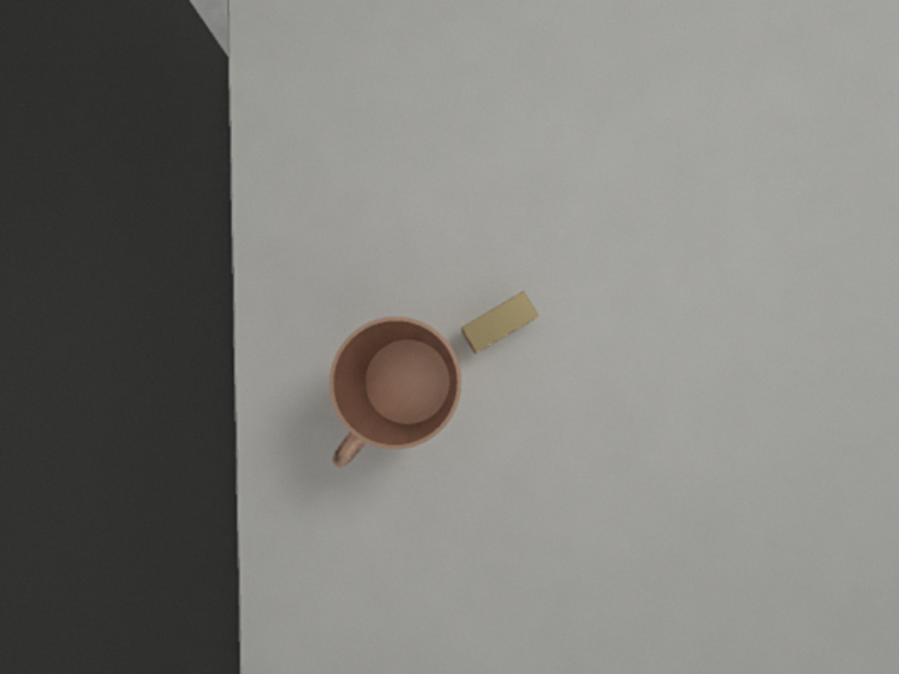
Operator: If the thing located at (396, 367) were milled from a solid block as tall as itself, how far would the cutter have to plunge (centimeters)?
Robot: 8.8
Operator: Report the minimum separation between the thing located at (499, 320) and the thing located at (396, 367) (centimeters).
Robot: 1.9
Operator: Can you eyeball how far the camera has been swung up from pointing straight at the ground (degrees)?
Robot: 5
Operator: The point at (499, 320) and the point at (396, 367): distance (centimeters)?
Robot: 8.4
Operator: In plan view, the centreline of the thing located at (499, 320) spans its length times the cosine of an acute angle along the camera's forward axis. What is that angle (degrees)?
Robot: 59
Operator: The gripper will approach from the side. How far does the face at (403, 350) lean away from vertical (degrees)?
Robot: 90
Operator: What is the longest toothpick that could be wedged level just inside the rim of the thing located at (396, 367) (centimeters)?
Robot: 7.2
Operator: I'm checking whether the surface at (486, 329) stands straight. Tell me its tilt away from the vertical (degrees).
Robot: 90
